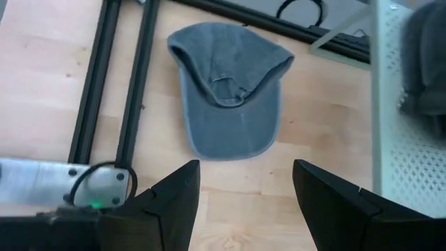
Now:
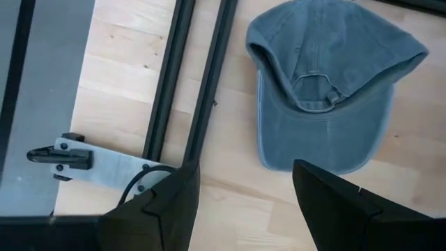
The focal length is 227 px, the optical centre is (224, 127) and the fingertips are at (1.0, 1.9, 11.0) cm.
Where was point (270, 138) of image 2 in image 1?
[198, 132]
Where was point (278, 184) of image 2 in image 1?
[210, 174]
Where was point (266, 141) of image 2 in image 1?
[195, 134]
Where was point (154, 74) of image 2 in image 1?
[77, 83]
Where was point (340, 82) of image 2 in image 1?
[244, 82]
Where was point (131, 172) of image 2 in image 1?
[54, 181]
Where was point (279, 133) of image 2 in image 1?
[205, 127]
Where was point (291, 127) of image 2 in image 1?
[214, 120]
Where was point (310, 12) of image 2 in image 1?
[214, 33]
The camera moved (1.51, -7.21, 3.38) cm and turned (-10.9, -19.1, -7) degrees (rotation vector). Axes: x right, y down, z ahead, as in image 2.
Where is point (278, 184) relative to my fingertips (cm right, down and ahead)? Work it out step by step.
In image 1: (210, 174)
Lens distortion: small
With the camera's turn undone = (210, 174) rotated by (10.9, 19.1, 7) degrees = (284, 133)
Disparity in y = 133 - 184 = -51 px
Pixels from centre = 133 - 127 = 6 px
Depth = (focal length * move down - pixels from centre * move ahead) / disparity = (227 * (-7.21) - 6 * 3.38) / (-51) = (-1636.67 - 20.28) / (-51) = -1656.95 / (-51) = 32.5 cm
Right of the camera = (x - centre x) * depth / focal length = (278 - 224) * 32.5 / 227 = 7.7 cm
Down from the camera = (y - centre y) * depth / focal length = (184 - 127) * 32.5 / 227 = 8.2 cm
Offset = (right, down, depth) - fingertips = (7.7, 8.2, 32.5) - (1.0, 1.9, 11.0) = (6.7, 6.3, 21.5) cm
If I closed now, would that point be between the fingertips? no
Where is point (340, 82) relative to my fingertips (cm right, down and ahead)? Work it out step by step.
In image 1: (244, 82)
Lens distortion: small
With the camera's turn undone = (244, 82) rotated by (10.9, 19.1, 7) degrees = (339, 36)
Disparity in y = 36 - 82 = -46 px
Pixels from centre = 36 - 127 = -91 px
Depth = (focal length * move down - pixels from centre * move ahead) / disparity = (227 * (-7.21) - (-91) * 3.38) / (-46) = (-1636.67 - (-307.58)) / (-46) = -1329.09 / (-46) = 28.9 cm
Right of the camera = (x - centre x) * depth / focal length = (340 - 224) * 28.9 / 227 = 14.8 cm
Down from the camera = (y - centre y) * depth / focal length = (82 - 127) * 28.9 / 227 = -5.7 cm
Offset = (right, down, depth) - fingertips = (14.8, -5.7, 28.9) - (1.0, 1.9, 11.0) = (13.8, -7.6, 17.9) cm
If I closed now, would that point be between the fingertips? no
